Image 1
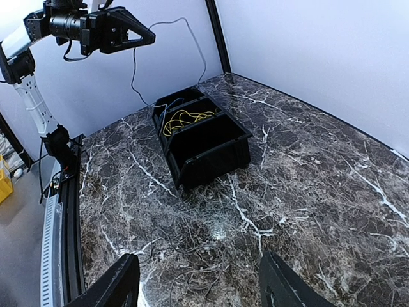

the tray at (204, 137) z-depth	521 millimetres
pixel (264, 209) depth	373 millimetres
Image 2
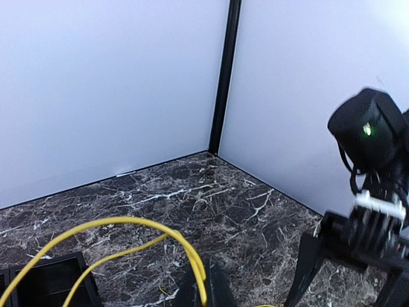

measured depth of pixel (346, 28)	423 millimetres
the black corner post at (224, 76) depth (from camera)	755 millimetres
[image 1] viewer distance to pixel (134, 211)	448 millimetres
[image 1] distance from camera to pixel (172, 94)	689 millimetres
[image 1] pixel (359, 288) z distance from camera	213 millimetres
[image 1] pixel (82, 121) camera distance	829 millimetres
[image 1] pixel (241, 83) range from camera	809 millimetres
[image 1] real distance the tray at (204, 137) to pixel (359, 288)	441 millimetres
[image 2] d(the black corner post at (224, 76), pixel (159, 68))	266 millimetres
